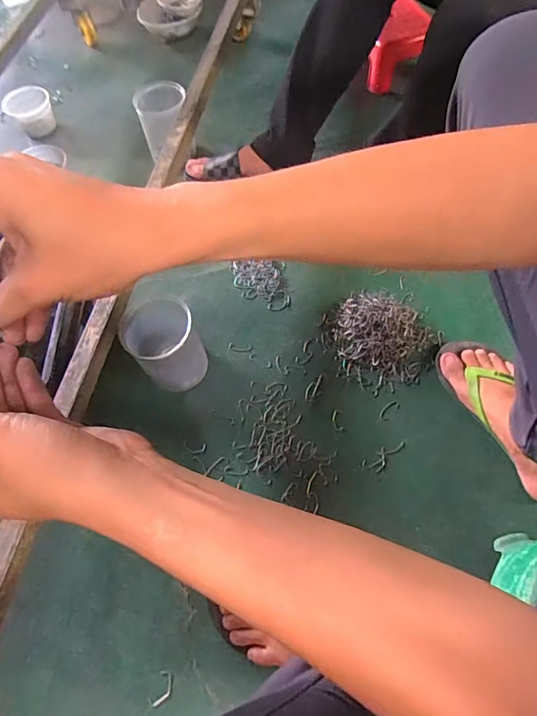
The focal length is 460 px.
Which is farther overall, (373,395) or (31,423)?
(373,395)

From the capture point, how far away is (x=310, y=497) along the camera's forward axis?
65.7 centimetres

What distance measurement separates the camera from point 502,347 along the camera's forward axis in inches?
29.24

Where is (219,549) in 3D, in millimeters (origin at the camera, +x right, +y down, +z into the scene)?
(-25, 101, 246)

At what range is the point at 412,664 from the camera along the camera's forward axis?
22.8 cm

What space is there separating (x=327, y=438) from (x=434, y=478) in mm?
160

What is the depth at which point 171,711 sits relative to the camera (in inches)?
21.94

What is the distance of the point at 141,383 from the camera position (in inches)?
28.53

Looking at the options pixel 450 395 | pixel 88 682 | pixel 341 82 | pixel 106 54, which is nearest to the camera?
pixel 88 682

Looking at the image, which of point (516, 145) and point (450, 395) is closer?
point (516, 145)

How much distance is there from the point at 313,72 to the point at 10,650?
3.103ft

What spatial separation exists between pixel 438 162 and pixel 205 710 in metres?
0.632

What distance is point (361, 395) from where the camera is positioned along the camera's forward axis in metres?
0.727

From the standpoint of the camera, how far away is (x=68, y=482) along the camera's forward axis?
23.9 centimetres

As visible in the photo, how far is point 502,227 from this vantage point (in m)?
0.265

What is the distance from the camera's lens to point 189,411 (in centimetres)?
72.6

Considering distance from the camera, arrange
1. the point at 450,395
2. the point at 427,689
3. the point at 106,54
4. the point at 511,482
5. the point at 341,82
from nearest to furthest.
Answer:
the point at 427,689
the point at 511,482
the point at 450,395
the point at 341,82
the point at 106,54

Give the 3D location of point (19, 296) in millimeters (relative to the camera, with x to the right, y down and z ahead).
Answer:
(-131, -33, 246)

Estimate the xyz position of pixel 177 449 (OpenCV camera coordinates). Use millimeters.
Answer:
(-136, 138, 701)

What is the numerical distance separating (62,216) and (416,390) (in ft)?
1.972

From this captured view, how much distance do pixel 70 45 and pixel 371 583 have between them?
4.762 feet

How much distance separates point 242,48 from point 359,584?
130.7cm

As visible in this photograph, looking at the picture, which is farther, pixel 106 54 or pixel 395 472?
pixel 106 54
